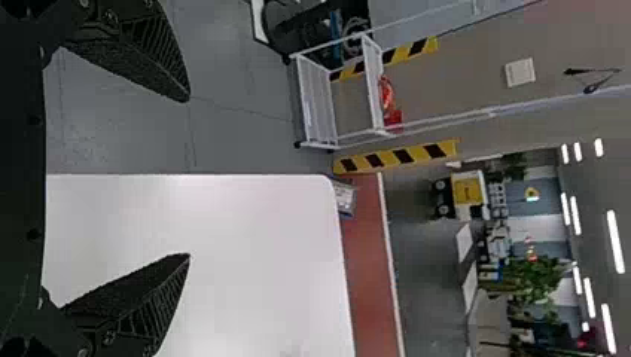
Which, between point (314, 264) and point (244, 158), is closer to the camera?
point (314, 264)

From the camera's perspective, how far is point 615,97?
4.820 feet

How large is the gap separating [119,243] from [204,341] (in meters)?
0.12

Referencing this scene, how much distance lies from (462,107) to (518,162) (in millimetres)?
12121

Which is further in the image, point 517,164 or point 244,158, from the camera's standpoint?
point 517,164

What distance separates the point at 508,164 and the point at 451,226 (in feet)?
26.37

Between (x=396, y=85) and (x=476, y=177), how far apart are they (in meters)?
3.09

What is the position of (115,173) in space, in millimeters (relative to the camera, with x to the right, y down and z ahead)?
(-647, -13, 1034)

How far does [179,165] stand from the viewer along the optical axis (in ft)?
4.04

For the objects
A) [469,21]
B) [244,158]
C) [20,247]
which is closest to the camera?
[20,247]

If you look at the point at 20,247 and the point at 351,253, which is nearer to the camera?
the point at 20,247

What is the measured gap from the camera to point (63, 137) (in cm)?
93.1

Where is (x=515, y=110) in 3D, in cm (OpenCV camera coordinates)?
(102.7, -34.1, 164.1)

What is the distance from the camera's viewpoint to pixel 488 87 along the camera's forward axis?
5.724 ft

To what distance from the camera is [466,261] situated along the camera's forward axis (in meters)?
6.51

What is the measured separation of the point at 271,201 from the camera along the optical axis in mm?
395

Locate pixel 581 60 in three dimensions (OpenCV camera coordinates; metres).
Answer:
(1.277, -0.563, 1.534)

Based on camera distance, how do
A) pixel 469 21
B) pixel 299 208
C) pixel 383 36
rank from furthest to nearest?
1. pixel 383 36
2. pixel 469 21
3. pixel 299 208

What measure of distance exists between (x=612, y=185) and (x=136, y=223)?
815.6cm

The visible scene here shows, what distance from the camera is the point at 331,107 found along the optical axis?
86.23 inches

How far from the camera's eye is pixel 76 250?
0.22 m

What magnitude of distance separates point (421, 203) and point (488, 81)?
105.79 inches

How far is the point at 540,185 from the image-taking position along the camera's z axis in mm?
11513
